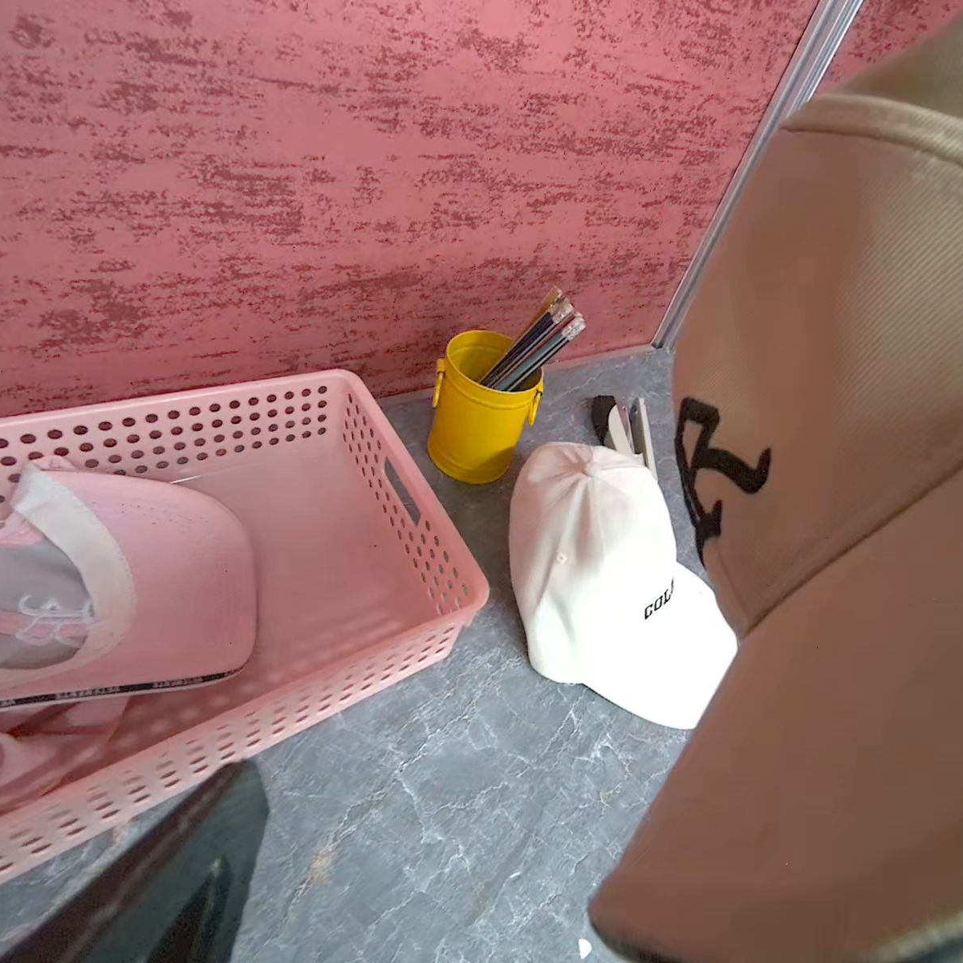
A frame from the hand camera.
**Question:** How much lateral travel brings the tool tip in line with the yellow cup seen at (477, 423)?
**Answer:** Left: 0.037 m

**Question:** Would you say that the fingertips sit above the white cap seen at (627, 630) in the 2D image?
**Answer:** No

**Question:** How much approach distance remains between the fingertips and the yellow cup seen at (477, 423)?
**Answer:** ~0.416 m

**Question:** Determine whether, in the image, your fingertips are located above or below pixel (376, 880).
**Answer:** Above

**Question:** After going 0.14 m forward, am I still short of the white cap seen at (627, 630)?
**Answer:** Yes

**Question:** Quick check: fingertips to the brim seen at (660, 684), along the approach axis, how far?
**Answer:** ~0.270 m

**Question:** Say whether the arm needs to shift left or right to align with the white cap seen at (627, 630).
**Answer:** Right

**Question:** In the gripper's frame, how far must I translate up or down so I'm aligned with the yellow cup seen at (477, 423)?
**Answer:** Down: 0.100 m

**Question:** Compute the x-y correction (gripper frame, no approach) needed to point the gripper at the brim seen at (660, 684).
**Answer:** Right: 0.120 m, then down: 0.262 m

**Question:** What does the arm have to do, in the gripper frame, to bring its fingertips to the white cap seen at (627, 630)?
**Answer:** Right: 0.090 m, then down: 0.213 m, then forward: 0.277 m

